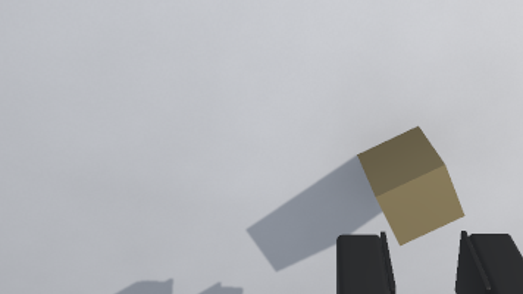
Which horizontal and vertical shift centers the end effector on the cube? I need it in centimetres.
0.1 left and 1.7 up
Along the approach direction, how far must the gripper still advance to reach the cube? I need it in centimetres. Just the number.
1.6
